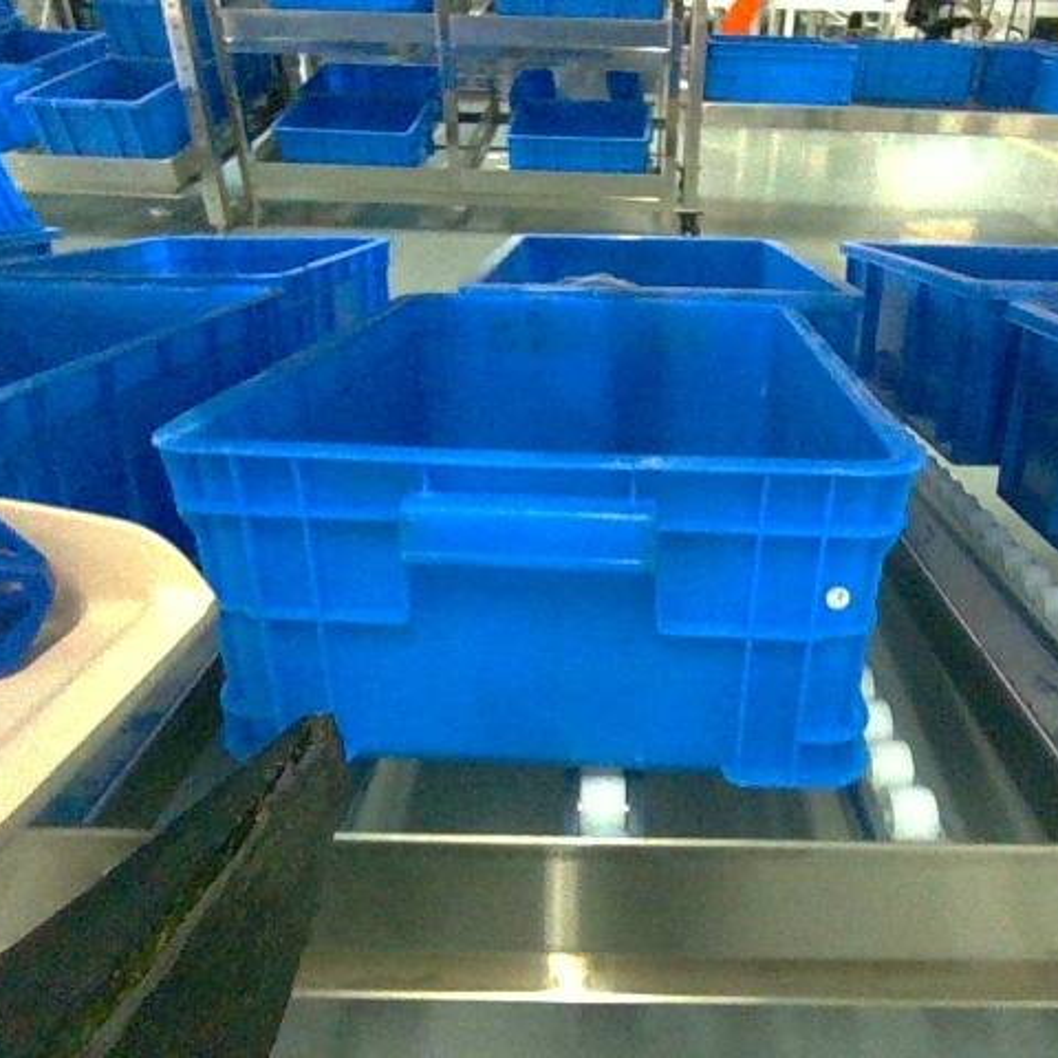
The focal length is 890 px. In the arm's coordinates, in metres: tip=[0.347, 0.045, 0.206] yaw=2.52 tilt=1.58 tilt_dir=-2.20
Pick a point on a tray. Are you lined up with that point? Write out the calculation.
Tray: at (111, 600)
Going straight down, the gripper lands: below the picture
Gap right in the picture ~ -0.191 m
Gap up in the picture ~ 0.188 m
Picture right, in the arm's axes = (cos(yaw), sin(yaw)) = (cos(2.52), sin(2.52)) = (-0.813, 0.582)
Picture up, in the arm's axes = (-sin(yaw), cos(yaw)) = (-0.582, -0.813)
Move = gap right * picture right + gap up * picture up = -0.191 * (-0.813, 0.582) + 0.188 * (-0.582, -0.813) = (0.046, -0.264) m
New position = tip + move = (0.347, 0.045) + (0.046, -0.264) = (0.393, -0.219) m
Length of the move = sqrt(0.046**2 + (-0.264)**2) = 0.268 m
Lined up (within 0.02 m)? 0.268 >= 0.02, so no
